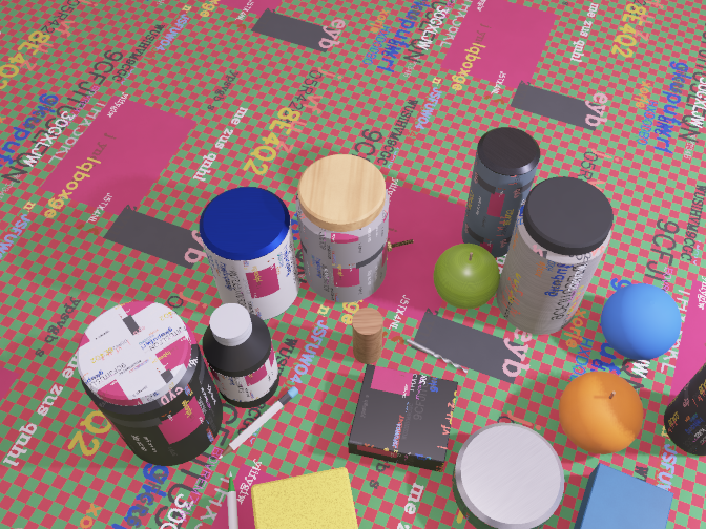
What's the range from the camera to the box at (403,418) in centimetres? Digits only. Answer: 62.6
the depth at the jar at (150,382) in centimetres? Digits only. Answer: 52.5
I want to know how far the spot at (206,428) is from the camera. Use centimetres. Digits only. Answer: 61.5
